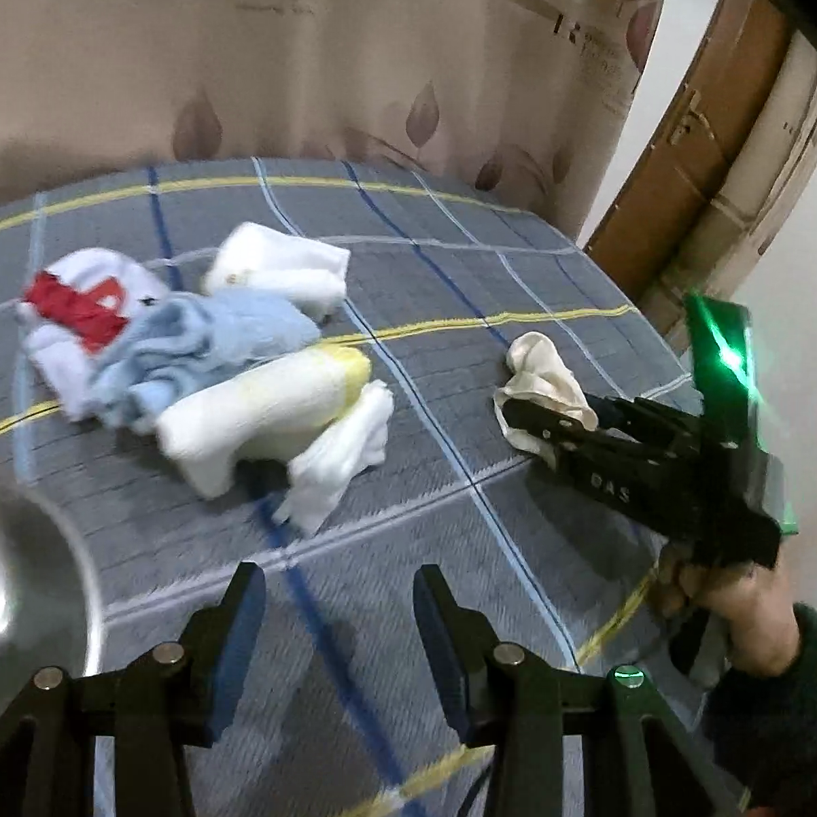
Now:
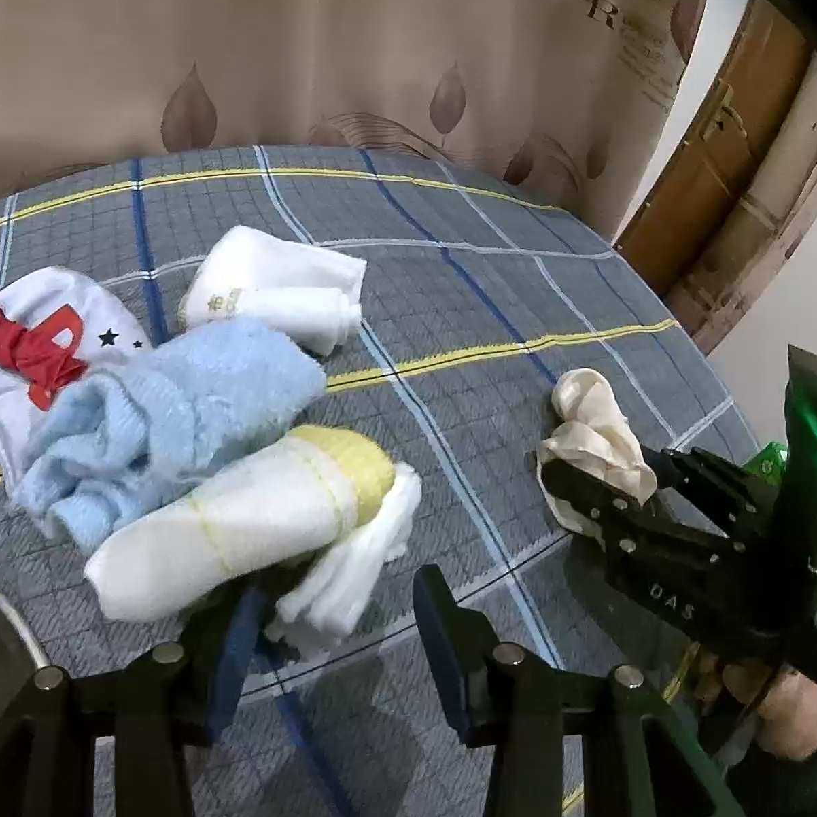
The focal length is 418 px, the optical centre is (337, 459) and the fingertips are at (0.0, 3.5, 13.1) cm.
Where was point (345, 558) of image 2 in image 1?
[339, 430]
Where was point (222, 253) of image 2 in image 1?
[234, 241]
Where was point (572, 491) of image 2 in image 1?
[525, 419]
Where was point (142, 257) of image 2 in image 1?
[162, 248]
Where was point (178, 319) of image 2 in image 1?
[201, 291]
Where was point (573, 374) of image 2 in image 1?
[523, 337]
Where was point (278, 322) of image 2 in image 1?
[281, 293]
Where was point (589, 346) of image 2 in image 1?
[545, 324]
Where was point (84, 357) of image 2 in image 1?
[127, 315]
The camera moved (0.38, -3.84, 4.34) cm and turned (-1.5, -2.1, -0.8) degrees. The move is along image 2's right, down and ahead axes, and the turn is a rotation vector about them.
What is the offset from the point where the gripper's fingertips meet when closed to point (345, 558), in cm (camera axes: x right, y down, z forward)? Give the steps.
In image 1: (339, 430)
Lens distortion: small
With the camera's turn undone = (339, 430) rotated by (1.5, 2.1, 0.8) degrees = (355, 419)
Shift in y = 419 - 558 = -139 px
Pixels from centre = 419 - 459 = -40 px
Depth = (focal length * move down - pixels from centre * move ahead) / shift = (418 * (-3.84) - (-40) * 4.34) / (-139) = (-1605.12 - (-173.6)) / (-139) = -1431.52 / (-139) = 10.3 cm
Right of the camera = (x - centre x) * depth / focal length = (345 - 337) * 10.3 / 418 = 0.2 cm
Down from the camera = (y - centre y) * depth / focal length = (558 - 459) * 10.3 / 418 = 2.4 cm
Offset = (right, down, depth) - fingertips = (0.2, 2.4, 10.3) - (0.0, 3.5, 13.1) = (0.2, -1.1, -2.8) cm
Is that point where the fingertips would close? maybe
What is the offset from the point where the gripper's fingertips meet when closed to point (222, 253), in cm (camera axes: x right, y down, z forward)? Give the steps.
In image 1: (234, 241)
Lens distortion: large, but it has little effect on this depth
With the camera's turn undone = (234, 241) rotated by (1.5, 2.1, 0.8) degrees = (252, 227)
Shift in x = 252 - 222 = 30 px
Pixels from centre = 252 - 337 = -85 px
Depth = (focal length * move right - pixels from centre * move ahead) / shift = (418 * 0.38 - (-85) * 4.34) / 30 = (158.84 - (-368.9)) / 30 = 527.74 / 30 = 17.6 cm
Right of the camera ≈ -5.5 cm
Down from the camera ≈ -9.8 cm
Offset = (right, down, depth) - fingertips = (-5.5, -9.8, 17.6) - (0.0, 3.5, 13.1) = (-5.5, -13.3, 4.5) cm
Is that point where the fingertips would close? no
